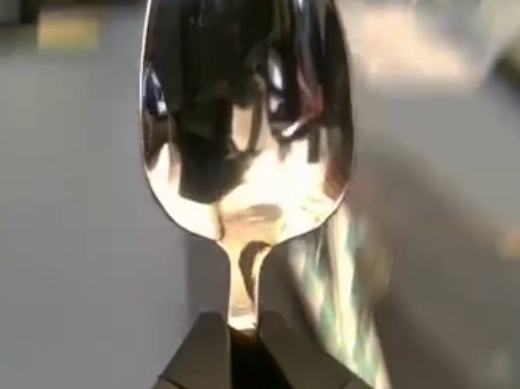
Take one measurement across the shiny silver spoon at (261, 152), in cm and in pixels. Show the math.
Real span ≈ 4.9 cm
Edges: (142, 152), (352, 152)
Span in pixels = 352 − 142 = 210 px
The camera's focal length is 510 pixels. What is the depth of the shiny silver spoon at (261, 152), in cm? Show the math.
Distance = focal length × real span ÷ span in pixels = 510 × 4.9 ÷ 210 = 11.9 cm
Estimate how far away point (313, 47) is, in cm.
11.2
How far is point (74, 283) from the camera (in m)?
0.314
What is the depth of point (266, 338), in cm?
9.2
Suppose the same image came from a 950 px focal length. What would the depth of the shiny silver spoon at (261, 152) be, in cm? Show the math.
Distance = focal length × real span ÷ span in pixels = 950 × 4.9 ÷ 210 = 22.2 cm
